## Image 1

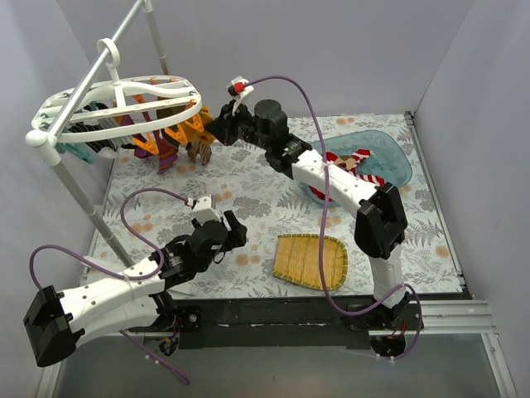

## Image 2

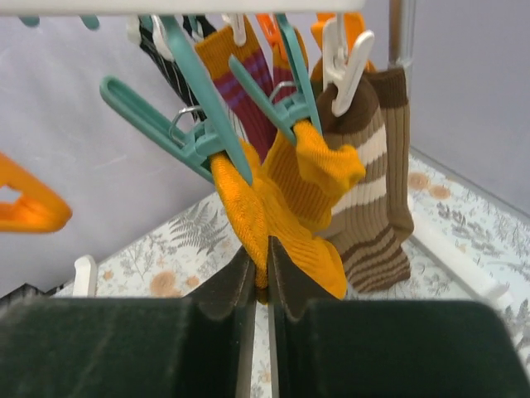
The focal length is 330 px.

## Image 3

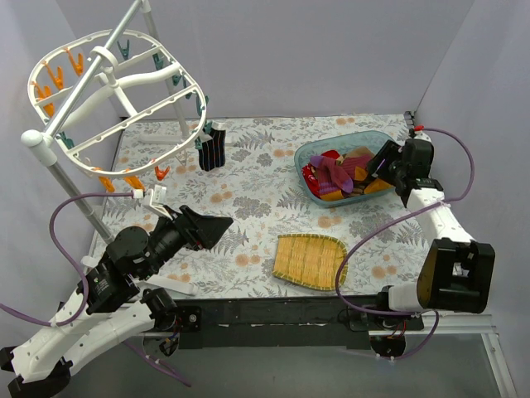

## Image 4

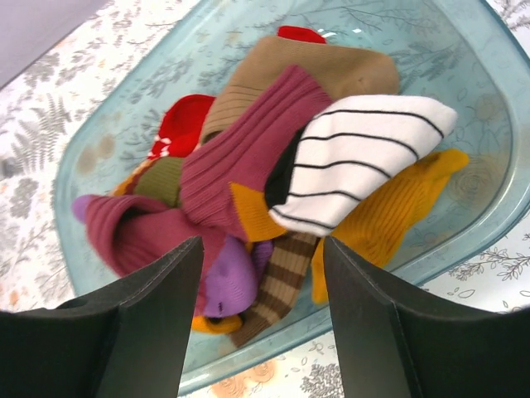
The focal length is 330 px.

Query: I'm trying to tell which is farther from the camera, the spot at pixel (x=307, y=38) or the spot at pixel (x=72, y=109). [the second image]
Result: The spot at pixel (x=307, y=38)
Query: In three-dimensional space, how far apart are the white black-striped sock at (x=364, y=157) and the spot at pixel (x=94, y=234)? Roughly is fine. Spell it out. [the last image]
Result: Eighteen centimetres
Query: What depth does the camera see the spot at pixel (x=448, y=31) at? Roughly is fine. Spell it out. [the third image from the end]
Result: Forty-two centimetres
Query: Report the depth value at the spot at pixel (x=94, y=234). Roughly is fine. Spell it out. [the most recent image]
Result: Twenty-two centimetres
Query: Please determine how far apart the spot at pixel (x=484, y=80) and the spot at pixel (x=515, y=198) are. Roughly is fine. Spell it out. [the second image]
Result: Eighteen centimetres
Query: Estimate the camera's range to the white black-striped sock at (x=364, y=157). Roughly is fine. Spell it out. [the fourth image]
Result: Fifteen centimetres
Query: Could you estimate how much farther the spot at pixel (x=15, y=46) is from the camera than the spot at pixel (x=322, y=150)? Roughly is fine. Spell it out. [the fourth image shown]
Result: Twenty-nine centimetres
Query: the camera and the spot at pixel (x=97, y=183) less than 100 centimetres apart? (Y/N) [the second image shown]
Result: Y
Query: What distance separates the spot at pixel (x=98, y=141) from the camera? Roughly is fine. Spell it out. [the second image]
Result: Fifty-one centimetres
